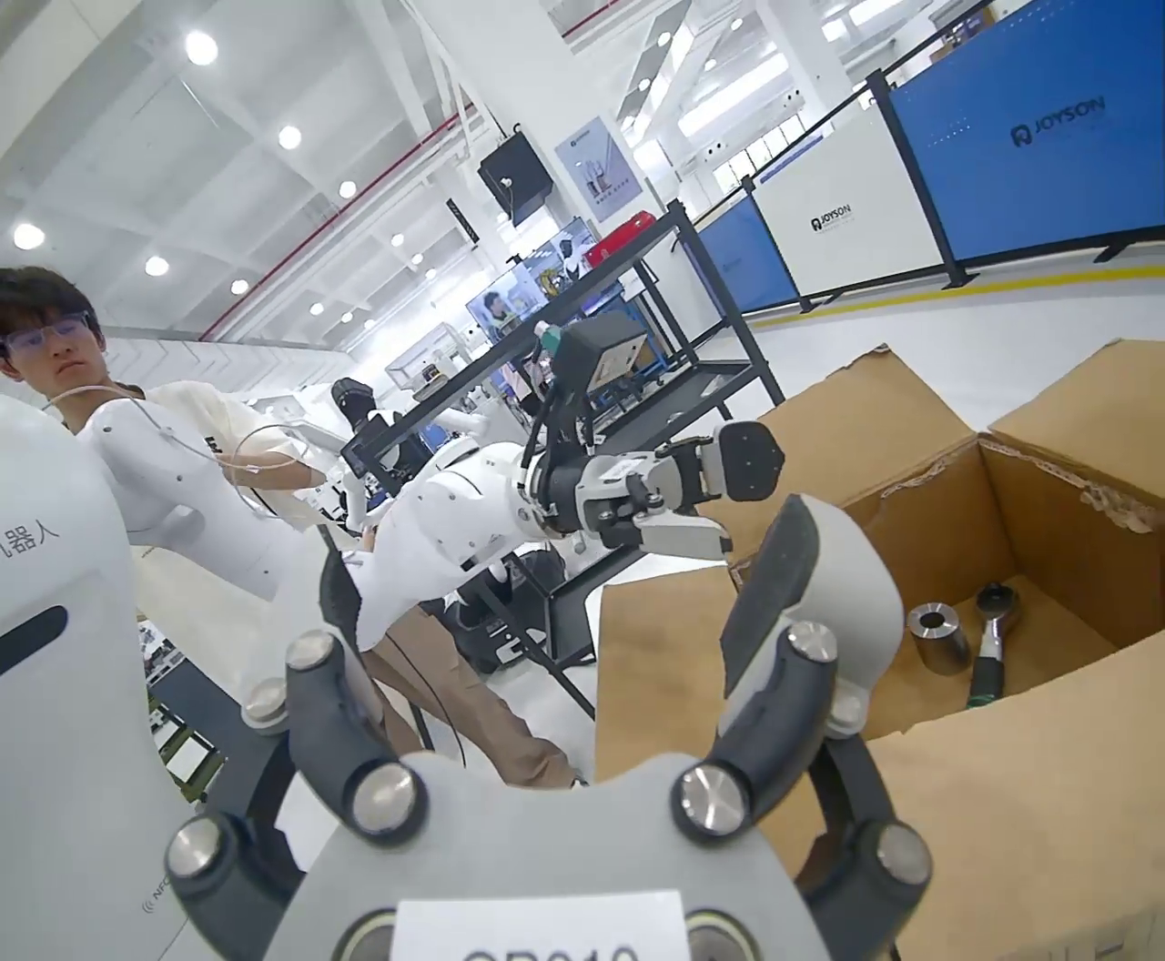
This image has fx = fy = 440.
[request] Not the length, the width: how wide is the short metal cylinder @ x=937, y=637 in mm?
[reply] 38 mm
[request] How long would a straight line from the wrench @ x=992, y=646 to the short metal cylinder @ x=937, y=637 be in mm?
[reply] 45 mm
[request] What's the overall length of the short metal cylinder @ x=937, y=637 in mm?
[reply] 62 mm
